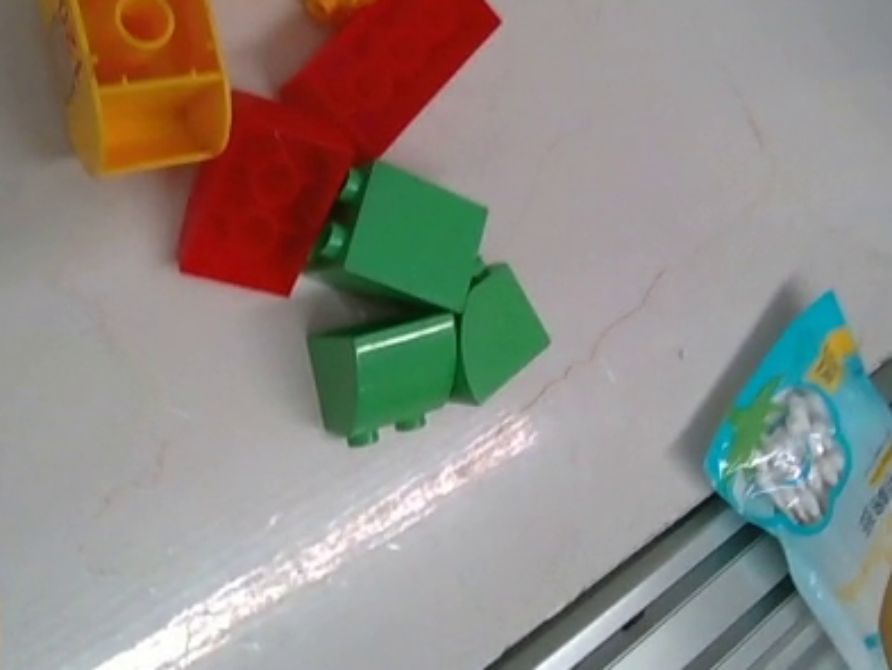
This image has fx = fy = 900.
Which has less clearance from the photo's top edge, the red lego near x=386, y=62 or the small green plastic brick near x=382, y=375?
(a) the red lego (b) the small green plastic brick
(a) the red lego
Cropping away the lower part of the picture bit by bit, which of the red lego near x=386, y=62 or the small green plastic brick near x=382, y=375 is the last to remain?
(a) the small green plastic brick (b) the red lego
(b) the red lego
